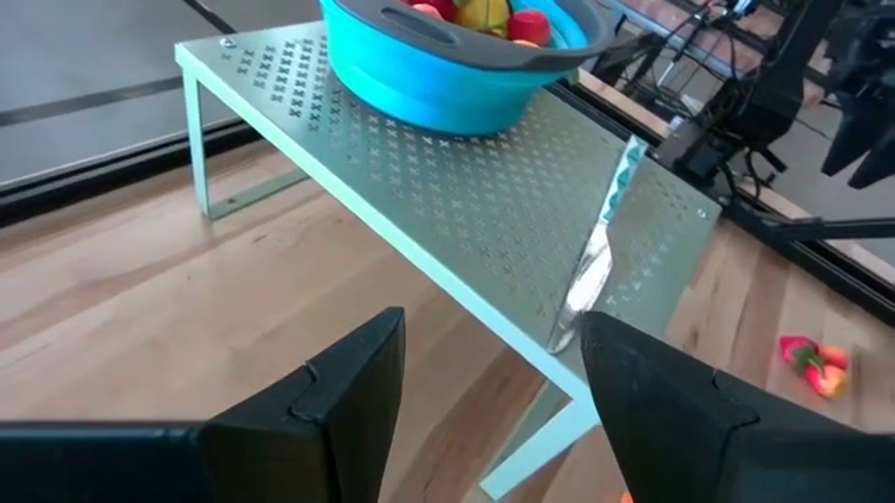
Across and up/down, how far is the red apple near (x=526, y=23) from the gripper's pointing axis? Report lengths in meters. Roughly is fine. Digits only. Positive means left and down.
(-0.04, -0.10)

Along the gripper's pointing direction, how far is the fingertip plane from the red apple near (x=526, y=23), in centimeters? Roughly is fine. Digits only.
25

